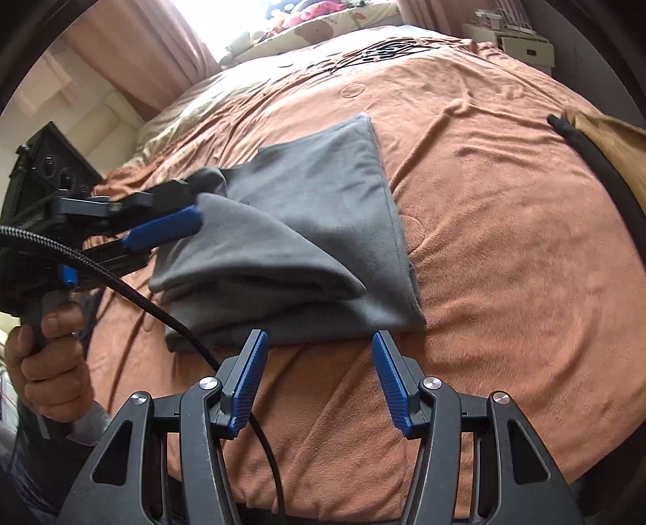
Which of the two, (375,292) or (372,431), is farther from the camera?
(375,292)

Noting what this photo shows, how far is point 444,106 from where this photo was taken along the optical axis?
31.8cm

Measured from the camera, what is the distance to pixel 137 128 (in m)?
1.212

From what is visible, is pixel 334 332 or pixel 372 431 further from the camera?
pixel 334 332

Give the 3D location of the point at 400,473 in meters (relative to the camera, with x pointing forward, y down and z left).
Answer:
(0.140, 0.147, -0.058)

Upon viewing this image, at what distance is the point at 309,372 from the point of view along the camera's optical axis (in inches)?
8.31

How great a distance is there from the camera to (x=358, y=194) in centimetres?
28.0

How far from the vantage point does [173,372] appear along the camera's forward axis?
0.274 meters

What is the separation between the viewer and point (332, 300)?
0.704ft

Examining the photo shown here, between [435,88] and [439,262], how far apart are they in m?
0.376

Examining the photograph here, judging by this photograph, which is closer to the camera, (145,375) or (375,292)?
(375,292)

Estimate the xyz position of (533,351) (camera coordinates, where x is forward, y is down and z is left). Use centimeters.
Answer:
(14.1, 6.0, -16.6)

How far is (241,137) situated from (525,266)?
0.634 m

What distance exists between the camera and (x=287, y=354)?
0.227 metres

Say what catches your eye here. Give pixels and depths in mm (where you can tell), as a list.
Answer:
- orange bedspread (505, 263): 184 mm
- braided cable (133, 291)
- brown garment (606, 141)
- grey garment (307, 226): 275 mm

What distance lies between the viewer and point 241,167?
44.0 centimetres

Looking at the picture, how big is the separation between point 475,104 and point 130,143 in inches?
73.10

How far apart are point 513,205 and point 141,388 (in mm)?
541
